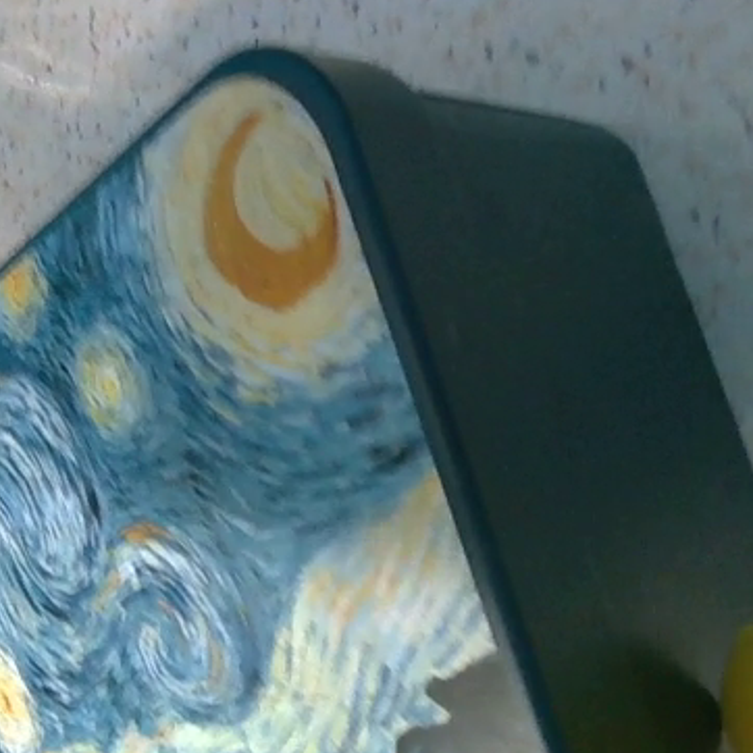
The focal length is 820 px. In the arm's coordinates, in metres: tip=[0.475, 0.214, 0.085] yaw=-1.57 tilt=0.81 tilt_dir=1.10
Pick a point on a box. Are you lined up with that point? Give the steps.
Box: at (267, 543)
Going straight down, the gripper lands at: (323, 666)
Error right in the picture ≈ -0.004 m
Error up in the picture ≈ 0.014 m
Picture right, in the arm's axes = (cos(yaw), sin(yaw)) = (cos(-1.57), sin(-1.57)) = (0.001, -1.000)
Picture up, in the arm's axes = (-sin(yaw), cos(yaw)) = (1.000, 0.001)
Move = error right × picture right + error up × picture up = -0.004 × (0.001, -1.000) + 0.014 × (1.000, 0.001) = (0.014, 0.004) m
New position = tip + move = (0.475, 0.214) + (0.014, 0.004) = (0.489, 0.218) m
Distance to move = √(0.014² + 0.004²) = 0.015 m
Lined up (within 0.02 m)? 0.015 < 0.02, so yes
